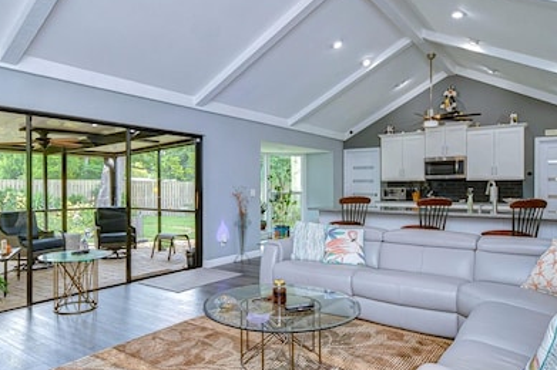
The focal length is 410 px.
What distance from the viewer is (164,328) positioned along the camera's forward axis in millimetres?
3691

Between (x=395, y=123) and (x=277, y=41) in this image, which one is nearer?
(x=277, y=41)

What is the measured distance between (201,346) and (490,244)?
261cm

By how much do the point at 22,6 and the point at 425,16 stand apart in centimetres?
470

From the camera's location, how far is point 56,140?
16.8 ft

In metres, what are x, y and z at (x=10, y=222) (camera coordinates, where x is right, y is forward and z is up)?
(-3.52, 5.30, -0.49)

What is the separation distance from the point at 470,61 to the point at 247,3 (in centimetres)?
472

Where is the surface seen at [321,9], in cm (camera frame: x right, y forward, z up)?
(52, 503, 218)

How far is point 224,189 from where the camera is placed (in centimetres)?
657

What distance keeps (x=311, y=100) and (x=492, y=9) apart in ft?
11.7

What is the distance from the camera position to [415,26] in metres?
5.96

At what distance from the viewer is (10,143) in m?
4.41

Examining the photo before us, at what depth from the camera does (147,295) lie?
477cm

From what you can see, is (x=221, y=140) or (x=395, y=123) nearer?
(x=221, y=140)

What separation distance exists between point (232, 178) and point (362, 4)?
3228 mm

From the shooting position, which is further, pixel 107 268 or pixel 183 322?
pixel 107 268

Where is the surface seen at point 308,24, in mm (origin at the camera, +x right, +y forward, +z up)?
(379, 5256, 2077)

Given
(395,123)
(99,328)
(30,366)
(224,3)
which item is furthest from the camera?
(395,123)

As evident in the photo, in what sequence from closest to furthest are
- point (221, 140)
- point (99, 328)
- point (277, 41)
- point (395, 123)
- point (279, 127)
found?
point (99, 328) < point (277, 41) < point (221, 140) < point (279, 127) < point (395, 123)

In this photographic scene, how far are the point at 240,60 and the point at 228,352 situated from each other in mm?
3681

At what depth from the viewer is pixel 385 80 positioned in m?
7.87

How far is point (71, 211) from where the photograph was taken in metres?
5.74

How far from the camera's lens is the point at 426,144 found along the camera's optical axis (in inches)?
330
